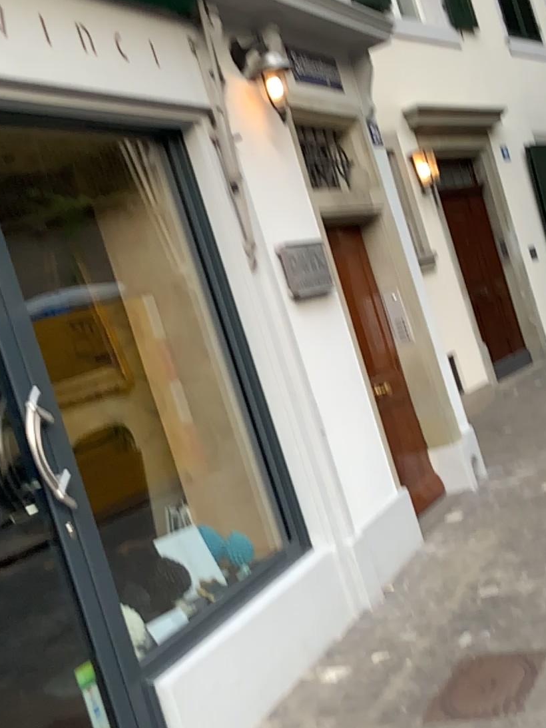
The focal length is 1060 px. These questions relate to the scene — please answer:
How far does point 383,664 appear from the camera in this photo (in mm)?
4148

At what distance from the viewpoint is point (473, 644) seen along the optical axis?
406 cm

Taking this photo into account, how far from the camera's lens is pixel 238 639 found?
4.05 meters

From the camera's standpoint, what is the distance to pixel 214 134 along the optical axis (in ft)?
15.8

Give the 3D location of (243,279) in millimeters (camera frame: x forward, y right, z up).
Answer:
(4863, -134, 387)

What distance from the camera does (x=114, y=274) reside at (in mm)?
4983

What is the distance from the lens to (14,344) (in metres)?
3.49

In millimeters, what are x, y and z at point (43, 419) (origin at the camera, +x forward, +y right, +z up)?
(3512, -753, -181)

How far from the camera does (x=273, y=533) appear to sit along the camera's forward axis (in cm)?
489

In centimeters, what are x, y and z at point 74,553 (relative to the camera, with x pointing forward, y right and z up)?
(352, -66, -63)

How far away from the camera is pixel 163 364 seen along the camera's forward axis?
16.3 ft

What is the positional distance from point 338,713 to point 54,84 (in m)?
2.46

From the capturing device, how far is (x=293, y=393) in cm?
492
